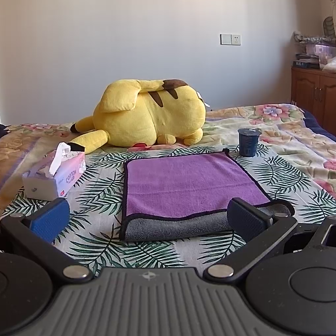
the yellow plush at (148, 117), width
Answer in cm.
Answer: approx. 20.4 centimeters
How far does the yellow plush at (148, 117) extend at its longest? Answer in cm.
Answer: approx. 43.0 centimeters
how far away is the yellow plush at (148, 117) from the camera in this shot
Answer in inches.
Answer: approx. 29.8 inches
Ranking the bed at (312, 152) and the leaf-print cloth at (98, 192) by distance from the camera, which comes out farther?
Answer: the bed
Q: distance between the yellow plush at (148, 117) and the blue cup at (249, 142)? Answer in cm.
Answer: approx. 31.5 centimeters
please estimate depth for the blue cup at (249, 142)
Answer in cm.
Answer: approx. 59.8 centimeters
